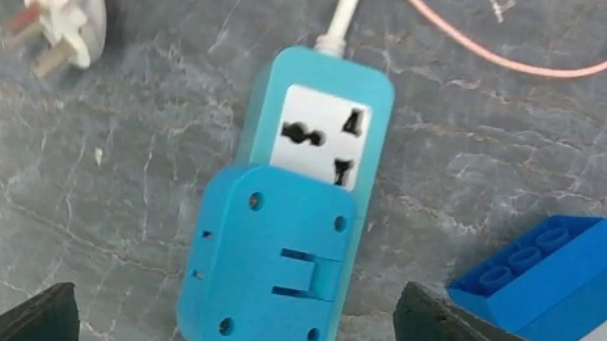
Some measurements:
Q1. Which of the blue plug adapter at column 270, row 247 or the teal power strip would a wiper moving downward from the image's top border reach sooner?
A1. the teal power strip

Q2. A horizontal line sweeps up the photo from the bottom edge. Which of the teal power strip or the blue plug adapter does it touch first?
A2. the blue plug adapter

